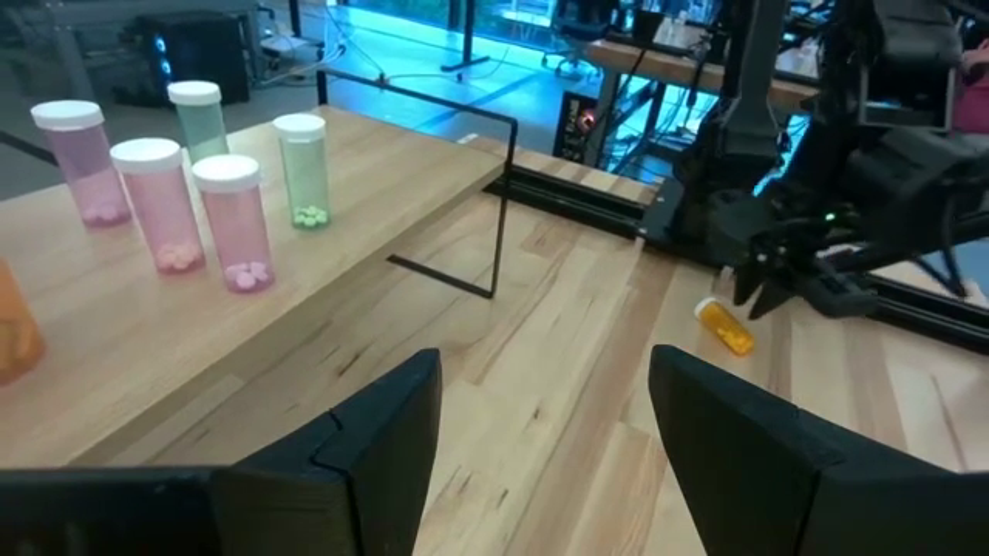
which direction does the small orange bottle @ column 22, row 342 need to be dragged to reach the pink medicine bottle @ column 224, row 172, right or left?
right
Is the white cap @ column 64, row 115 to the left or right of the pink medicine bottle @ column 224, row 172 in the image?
left
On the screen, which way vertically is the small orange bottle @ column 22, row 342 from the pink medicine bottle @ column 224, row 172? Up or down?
down
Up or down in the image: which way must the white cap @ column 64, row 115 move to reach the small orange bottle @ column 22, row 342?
down
